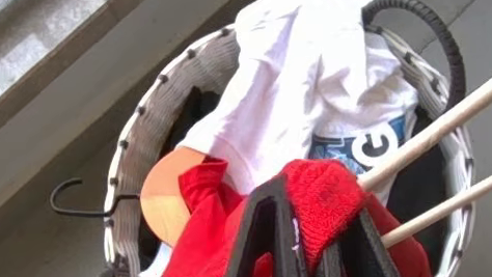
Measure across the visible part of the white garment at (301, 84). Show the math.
Physical size ≈ 18.5 cm
Opposite edges: (210, 113), (393, 56)
Size in pixels = √((393 - 210)² + (113 - 56)²) = 192 px
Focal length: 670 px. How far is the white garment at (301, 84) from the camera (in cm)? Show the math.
Distance = focal length × physical size / size in pixels = 670 × 18.5 / 192 = 64.6 cm
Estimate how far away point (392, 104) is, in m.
0.650
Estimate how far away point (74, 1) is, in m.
0.801
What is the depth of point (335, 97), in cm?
66.3
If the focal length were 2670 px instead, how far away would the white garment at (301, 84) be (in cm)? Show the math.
Distance = focal length × physical size / size in pixels = 2670 × 18.5 / 192 = 257.3 cm
